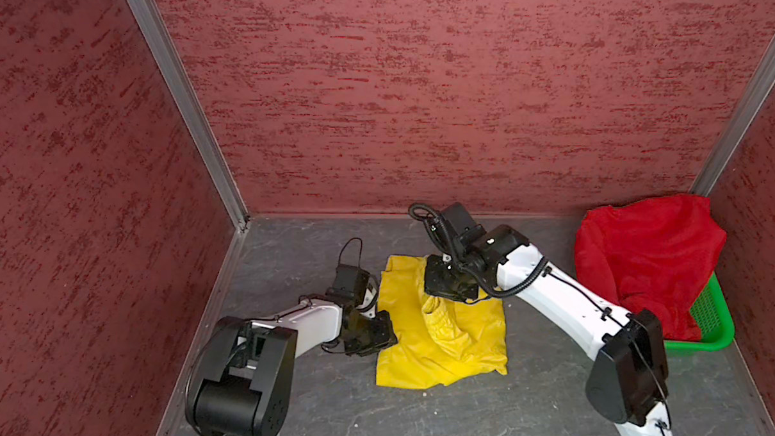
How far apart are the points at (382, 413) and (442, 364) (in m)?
0.150
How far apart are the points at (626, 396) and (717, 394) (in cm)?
52.0
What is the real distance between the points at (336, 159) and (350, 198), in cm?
13.2
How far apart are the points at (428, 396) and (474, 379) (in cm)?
10.0
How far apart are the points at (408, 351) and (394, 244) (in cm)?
31.7
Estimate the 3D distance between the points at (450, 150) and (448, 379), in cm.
53.1
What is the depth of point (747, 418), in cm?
90.3
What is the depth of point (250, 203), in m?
1.249
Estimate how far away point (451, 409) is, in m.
0.909
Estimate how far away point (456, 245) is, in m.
0.715
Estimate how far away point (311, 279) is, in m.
1.111
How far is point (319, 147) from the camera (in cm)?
110.3
